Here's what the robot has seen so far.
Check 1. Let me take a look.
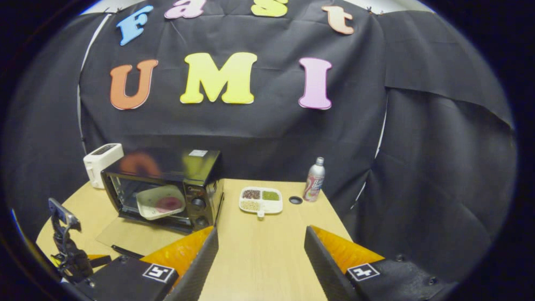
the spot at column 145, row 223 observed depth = 15.7 inches
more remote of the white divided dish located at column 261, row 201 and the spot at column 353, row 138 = the spot at column 353, row 138
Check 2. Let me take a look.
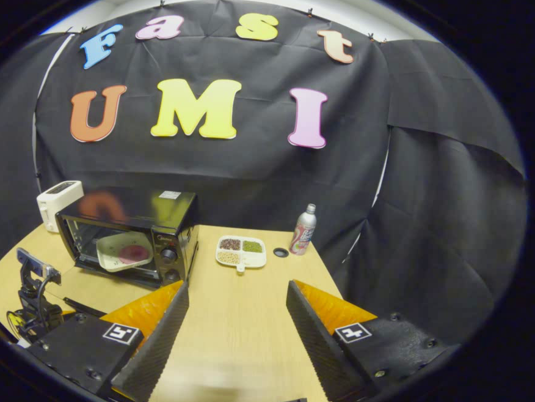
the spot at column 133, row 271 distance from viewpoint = 14.5 inches
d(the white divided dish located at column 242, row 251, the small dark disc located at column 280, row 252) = 5.3 inches
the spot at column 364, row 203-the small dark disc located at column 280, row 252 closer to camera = the small dark disc located at column 280, row 252
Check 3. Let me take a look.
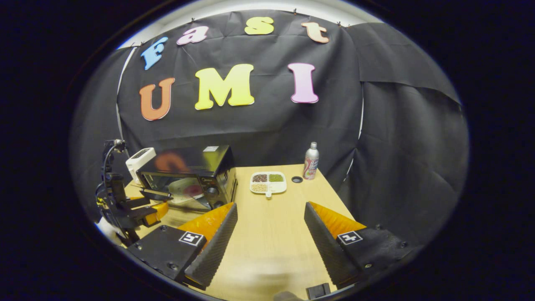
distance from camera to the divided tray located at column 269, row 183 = 22.7 inches
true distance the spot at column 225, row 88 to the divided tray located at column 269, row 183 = 24.0 inches
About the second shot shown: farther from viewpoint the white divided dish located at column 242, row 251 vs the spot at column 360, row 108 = the spot at column 360, row 108
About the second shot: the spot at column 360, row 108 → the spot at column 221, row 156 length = 26.4 inches
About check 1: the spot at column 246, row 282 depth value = 10.9 inches
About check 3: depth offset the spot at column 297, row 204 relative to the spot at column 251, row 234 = 4.8 inches
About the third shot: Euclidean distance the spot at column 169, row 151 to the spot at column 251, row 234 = 19.7 inches
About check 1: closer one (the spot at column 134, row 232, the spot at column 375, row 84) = the spot at column 134, row 232
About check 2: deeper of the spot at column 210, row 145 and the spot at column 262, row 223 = the spot at column 262, row 223
